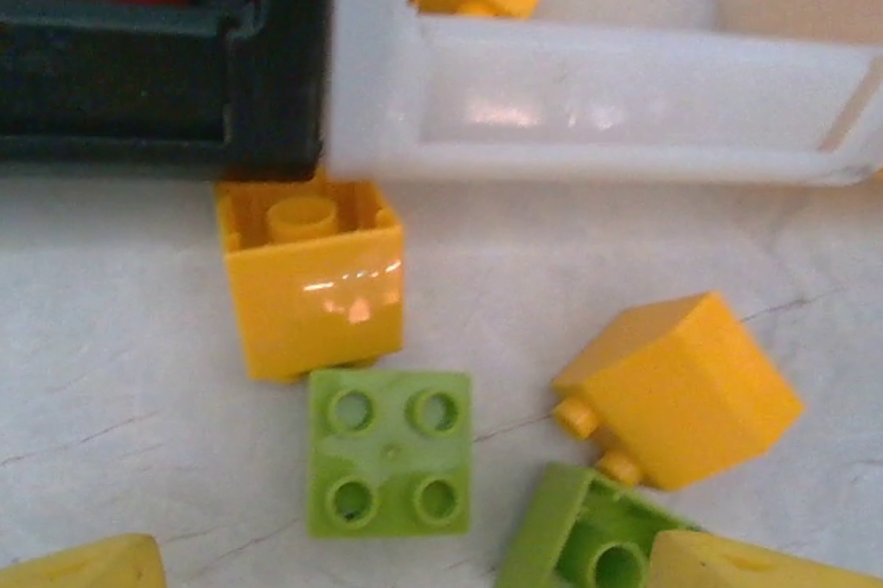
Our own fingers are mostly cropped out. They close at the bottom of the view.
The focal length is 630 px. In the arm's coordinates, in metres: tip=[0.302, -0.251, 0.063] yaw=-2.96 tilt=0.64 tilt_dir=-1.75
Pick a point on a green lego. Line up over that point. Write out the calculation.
Green lego: pixel (388, 431)
Where the gripper would land: (372, 538)
Offset right in the image ≈ 0.003 m
Offset up in the image ≈ 0.020 m
Image right, in the arm's axes = (cos(yaw), sin(yaw)) = (cos(-2.96), sin(-2.96)) = (-0.984, -0.181)
Image up, in the arm's axes = (-sin(yaw), cos(yaw)) = (0.181, -0.984)
Move = offset right × image right + offset up × image up = 0.003 × (-0.984, -0.181) + 0.020 × (0.181, -0.984) = (0.001, -0.020) m
Goal = tip + move = (0.302, -0.251) + (0.001, -0.020) = (0.303, -0.271) m
Distance to move = √(0.001² + (-0.020)²) = 0.02002 m
Lined up before moving (within 0.02 m)? 0.02002 ≥ 0.02, so no
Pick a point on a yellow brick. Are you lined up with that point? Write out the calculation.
Yellow brick: pixel (673, 390)
Where the gripper would land: (372, 538)
Offset right in the image ≈ 0.059 m
Offset up in the image ≈ 0.027 m
Image right, in the arm's axes = (cos(yaw), sin(yaw)) = (cos(-2.96), sin(-2.96)) = (-0.984, -0.181)
Image up, in the arm's axes = (-sin(yaw), cos(yaw)) = (0.181, -0.984)
Move = offset right × image right + offset up × image up = 0.059 × (-0.984, -0.181) + 0.027 × (0.181, -0.984) = (-0.053, -0.037) m
Goal = tip + move = (0.302, -0.251) + (-0.053, -0.037) = (0.249, -0.288) m
Distance to move = √((-0.053)² + (-0.037)²) = 0.065 m
Lined up (within 0.02 m)? 0.065 ≥ 0.02, so no
